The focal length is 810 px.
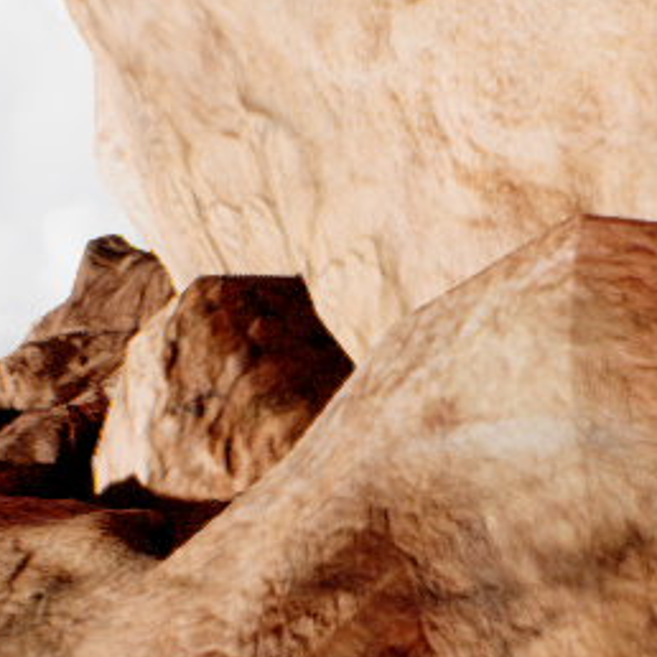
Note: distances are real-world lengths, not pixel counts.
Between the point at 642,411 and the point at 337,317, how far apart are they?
544cm

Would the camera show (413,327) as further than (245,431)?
No

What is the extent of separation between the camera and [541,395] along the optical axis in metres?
3.65

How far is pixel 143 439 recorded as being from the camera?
9169 millimetres

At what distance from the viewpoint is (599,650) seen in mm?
3360

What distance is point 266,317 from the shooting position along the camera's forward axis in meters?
9.20

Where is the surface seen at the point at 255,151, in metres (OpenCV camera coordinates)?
(-0.75, -1.99, 10.97)

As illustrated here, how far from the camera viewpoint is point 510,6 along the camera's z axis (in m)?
6.62

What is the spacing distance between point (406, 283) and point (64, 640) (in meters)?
3.74

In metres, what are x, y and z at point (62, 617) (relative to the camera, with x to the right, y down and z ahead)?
(-1.66, 1.85, 5.31)

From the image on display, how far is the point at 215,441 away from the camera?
28.1ft

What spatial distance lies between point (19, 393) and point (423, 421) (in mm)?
31143

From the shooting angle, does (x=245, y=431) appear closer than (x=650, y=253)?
No

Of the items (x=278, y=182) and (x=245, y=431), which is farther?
(x=278, y=182)

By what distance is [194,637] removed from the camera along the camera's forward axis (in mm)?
4440

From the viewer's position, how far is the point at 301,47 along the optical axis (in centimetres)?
878

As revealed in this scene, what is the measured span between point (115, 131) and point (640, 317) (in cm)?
1534

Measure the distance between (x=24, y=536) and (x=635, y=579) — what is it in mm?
5353

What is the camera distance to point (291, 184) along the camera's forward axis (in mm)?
9053

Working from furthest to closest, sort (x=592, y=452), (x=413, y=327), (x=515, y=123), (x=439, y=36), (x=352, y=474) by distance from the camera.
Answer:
1. (x=439, y=36)
2. (x=515, y=123)
3. (x=413, y=327)
4. (x=352, y=474)
5. (x=592, y=452)

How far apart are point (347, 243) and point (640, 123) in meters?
3.32

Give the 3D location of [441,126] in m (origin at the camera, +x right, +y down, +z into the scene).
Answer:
(0.93, -1.50, 6.77)

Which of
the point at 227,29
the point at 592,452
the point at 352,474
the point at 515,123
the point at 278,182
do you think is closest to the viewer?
the point at 592,452
